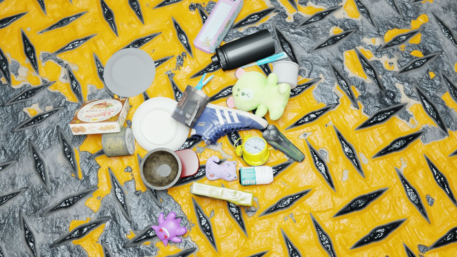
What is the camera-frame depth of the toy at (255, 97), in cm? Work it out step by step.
Edges: (233, 85), (288, 101)
Real size across the view ~ 17.6 cm
Apparent size = sqrt((288 - 233)**2 + (101 - 85)**2) = 57 px
Focal length ~ 330 px
Distance = focal length * real size / apparent size = 330 * 17.6 / 57 = 101.9 cm
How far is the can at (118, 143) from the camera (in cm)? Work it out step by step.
Edges: (101, 141), (134, 141)
Real size across the view ~ 10.1 cm
Apparent size = 134 - 101 = 33 px
Distance = focal length * real size / apparent size = 330 * 10.1 / 33 = 101.0 cm
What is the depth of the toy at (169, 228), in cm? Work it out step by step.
Edges: (160, 213), (179, 242)
Real size across the view ~ 10.3 cm
Apparent size = sqrt((179 - 160)**2 + (242 - 213)**2) = 35 px
Distance = focal length * real size / apparent size = 330 * 10.3 / 35 = 97.1 cm
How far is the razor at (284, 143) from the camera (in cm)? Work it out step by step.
Edges: (266, 128), (300, 162)
Real size across the view ~ 14.8 cm
Apparent size = sqrt((300 - 266)**2 + (162 - 128)**2) = 48 px
Distance = focal length * real size / apparent size = 330 * 14.8 / 48 = 101.8 cm
